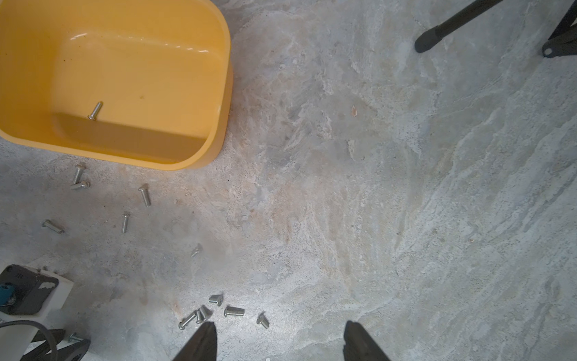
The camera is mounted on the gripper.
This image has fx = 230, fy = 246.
camera depth of the single screw at pixel (x=95, y=111) = 0.290 metres
depth reading for the worktop at pixel (x=422, y=232) = 0.283 metres
the spot at pixel (x=376, y=239) depth (from camera) = 0.282 metres
depth of the spot at pixel (x=282, y=11) = 0.310 metres
3D distance between the single screw at pixel (x=95, y=111) and the worktop at pixel (x=422, y=232) = 0.433 metres
depth at the spot at pixel (x=174, y=253) = 0.280 metres
depth at the spot at pixel (x=547, y=131) = 0.295 metres
